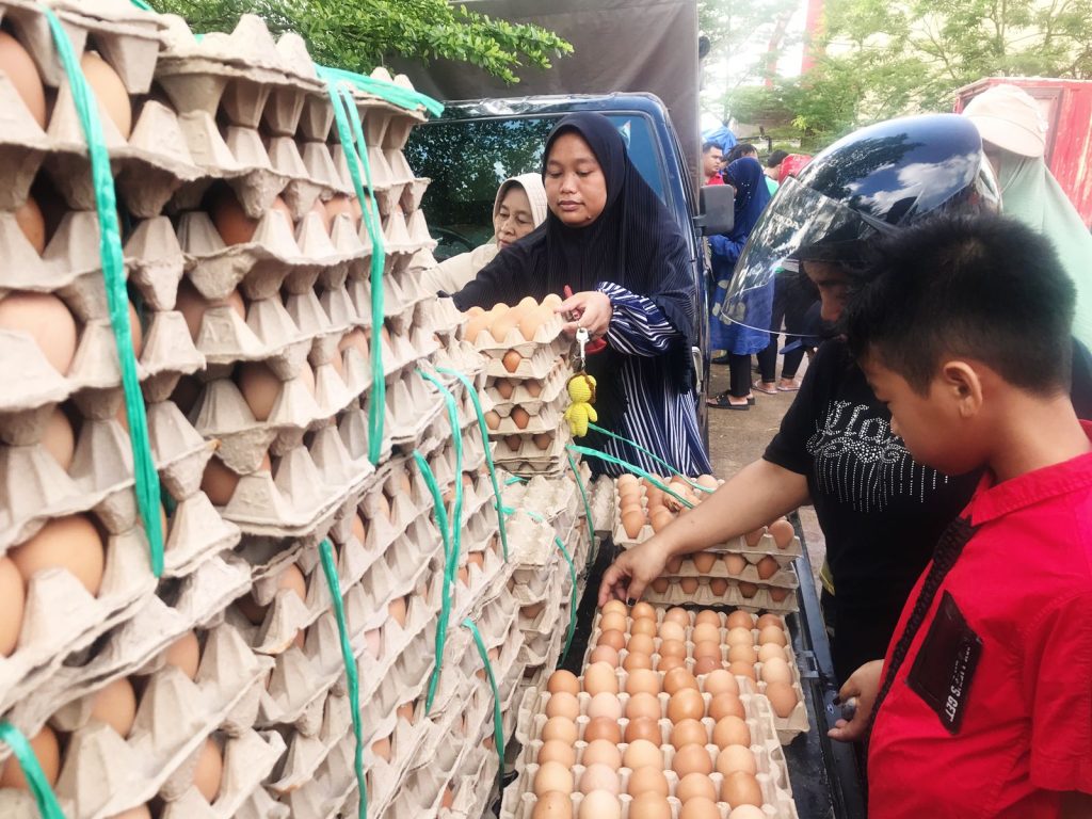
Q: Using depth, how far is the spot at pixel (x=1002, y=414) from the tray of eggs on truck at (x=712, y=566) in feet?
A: It's about 2.2 feet.
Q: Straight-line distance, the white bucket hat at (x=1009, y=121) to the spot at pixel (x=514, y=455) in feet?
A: I'd say 4.3 feet.
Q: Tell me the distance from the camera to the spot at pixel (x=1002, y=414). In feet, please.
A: That's 3.7 feet.
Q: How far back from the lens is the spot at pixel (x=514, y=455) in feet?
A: About 5.7 feet from the camera.
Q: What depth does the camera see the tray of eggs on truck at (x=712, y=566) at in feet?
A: About 5.6 feet.
